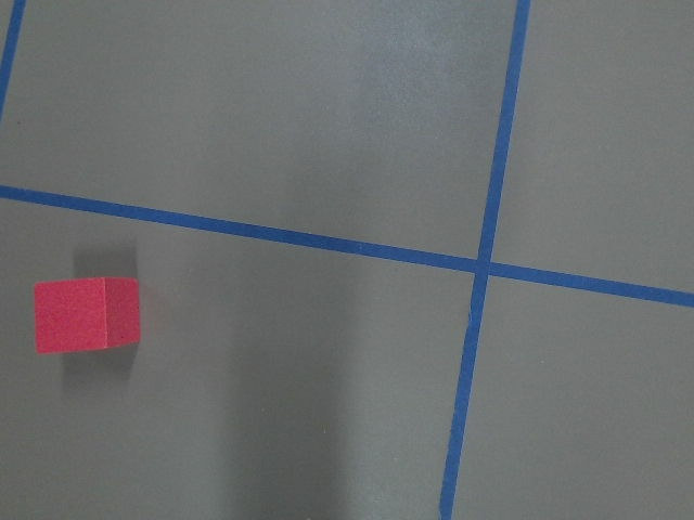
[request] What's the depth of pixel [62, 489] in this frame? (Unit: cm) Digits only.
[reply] 38.6
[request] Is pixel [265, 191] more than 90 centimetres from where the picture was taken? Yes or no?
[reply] No
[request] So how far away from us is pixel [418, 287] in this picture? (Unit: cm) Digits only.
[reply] 38.0
